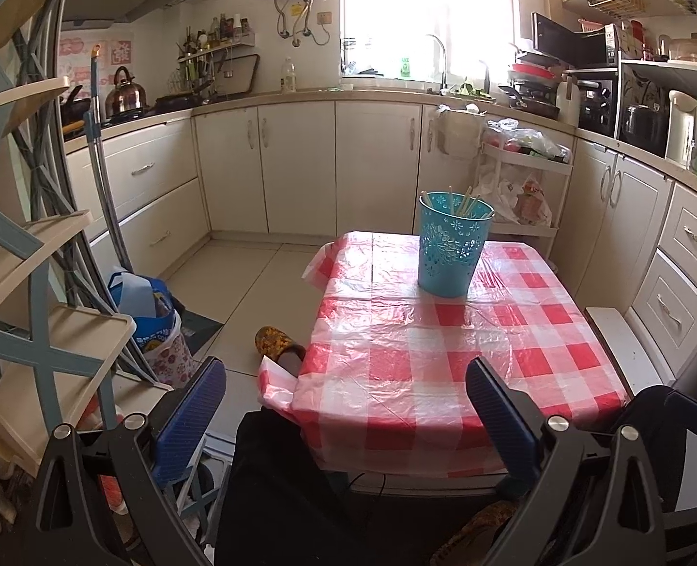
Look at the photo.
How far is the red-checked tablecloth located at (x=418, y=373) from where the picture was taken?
37.5 centimetres
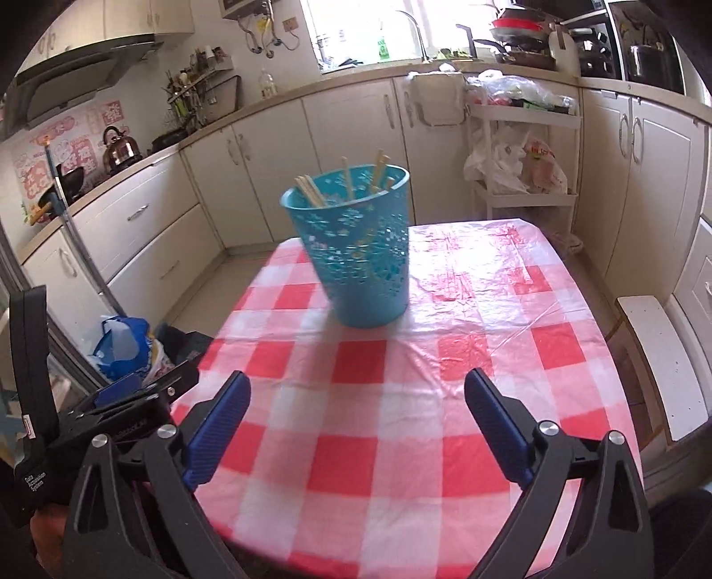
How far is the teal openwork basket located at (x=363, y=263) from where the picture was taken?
25.7 centimetres
